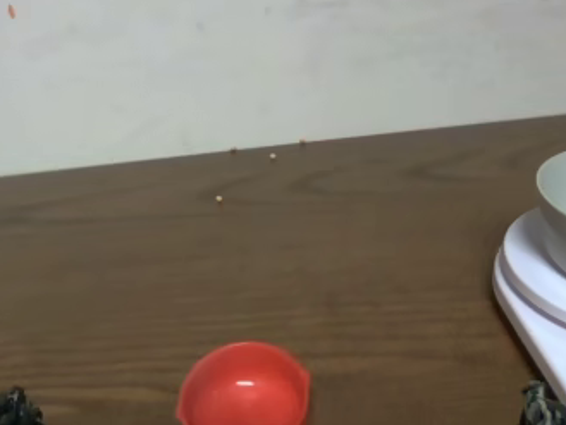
**Question:** Depth to pixel (374, 400), please. Measure in centimetres.
**Answer:** 30.0

**Question:** depth from camera for pixel (164, 150)
Measure in centimetres.
**Answer:** 61.1

**Question:** what depth is pixel (310, 245) at
Measure in centimetres.
**Answer:** 43.8

**Question:** Is pixel (358, 357) located more distant from the camera compared to pixel (492, 14)? Return a boolean.
**Answer:** false

**Question:** What depth does the camera see pixel (93, 135) at? Measure in centimetres.
**Answer:** 59.7

**Question:** What distance separates pixel (212, 267) from the camera? Measure in centimetres.
**Answer:** 42.3

**Question:** How far are pixel (164, 150) and pixel (310, 245) from each other? Measure in centimetres.
**Answer:** 24.7

